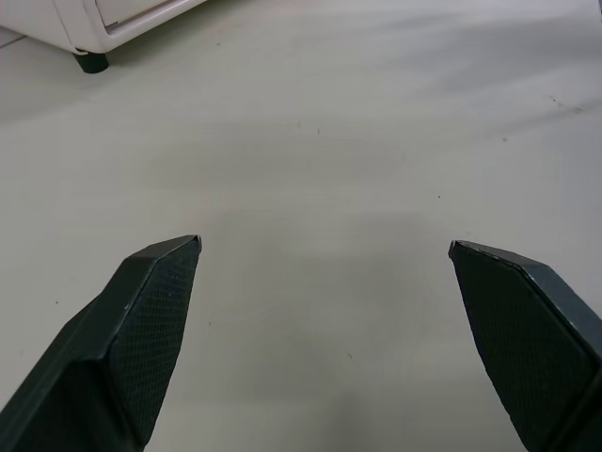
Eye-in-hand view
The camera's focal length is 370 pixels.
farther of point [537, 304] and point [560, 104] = Point [560, 104].
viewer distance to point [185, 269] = 0.089 m.
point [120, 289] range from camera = 0.066 m.
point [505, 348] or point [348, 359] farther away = Point [348, 359].
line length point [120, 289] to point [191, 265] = 0.028 m.
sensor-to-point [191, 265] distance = 0.094 m.
